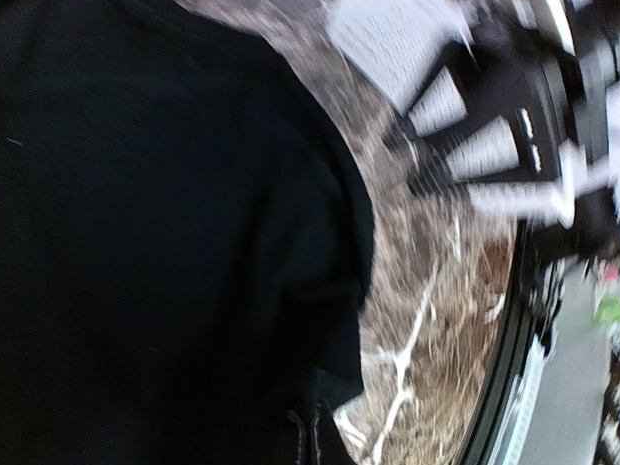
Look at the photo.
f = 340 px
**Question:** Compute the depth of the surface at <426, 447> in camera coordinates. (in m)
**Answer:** 0.229 m

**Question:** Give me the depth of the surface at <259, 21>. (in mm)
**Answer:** 285 mm

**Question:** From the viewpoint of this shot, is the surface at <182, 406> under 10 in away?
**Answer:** yes

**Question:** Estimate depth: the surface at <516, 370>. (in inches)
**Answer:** 12.6 in

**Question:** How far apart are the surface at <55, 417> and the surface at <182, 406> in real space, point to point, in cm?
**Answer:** 6.8 cm

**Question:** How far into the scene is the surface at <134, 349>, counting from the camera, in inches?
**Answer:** 5.9 in

